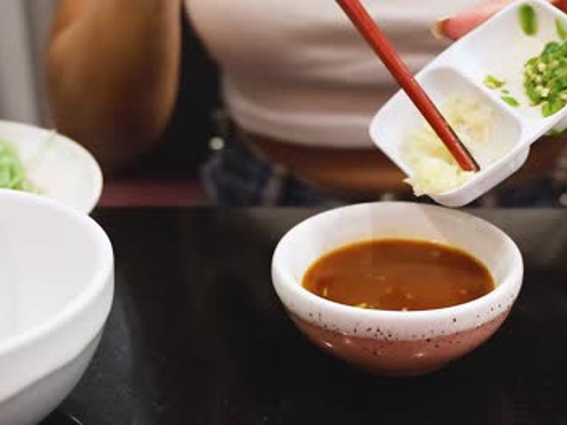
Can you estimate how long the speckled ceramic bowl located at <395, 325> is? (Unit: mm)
109mm
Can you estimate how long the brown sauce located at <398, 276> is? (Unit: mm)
90mm
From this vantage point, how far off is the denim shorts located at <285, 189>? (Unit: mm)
989mm
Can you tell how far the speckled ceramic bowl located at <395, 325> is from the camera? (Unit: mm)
609mm
